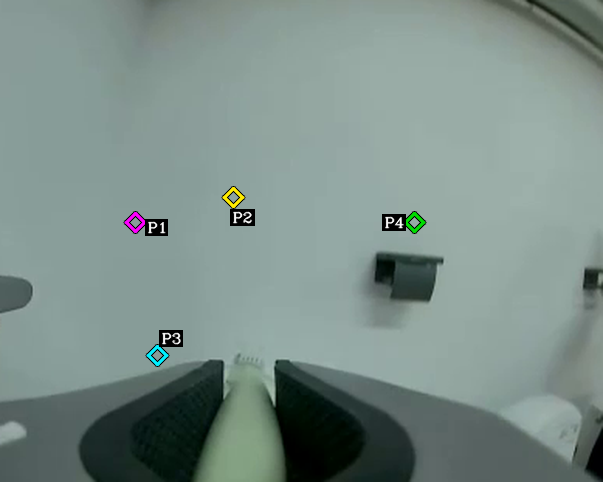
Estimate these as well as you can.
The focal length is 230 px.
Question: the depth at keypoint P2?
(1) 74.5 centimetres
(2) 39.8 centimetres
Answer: 1

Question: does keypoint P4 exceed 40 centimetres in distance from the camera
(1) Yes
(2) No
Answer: 1

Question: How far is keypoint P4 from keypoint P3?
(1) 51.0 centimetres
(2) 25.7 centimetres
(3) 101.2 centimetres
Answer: 3

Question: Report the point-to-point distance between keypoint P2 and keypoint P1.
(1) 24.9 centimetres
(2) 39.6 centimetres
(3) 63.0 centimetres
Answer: 2

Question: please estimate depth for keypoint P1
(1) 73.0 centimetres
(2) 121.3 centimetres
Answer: 1

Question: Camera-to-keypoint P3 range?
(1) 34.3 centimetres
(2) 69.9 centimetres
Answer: 2

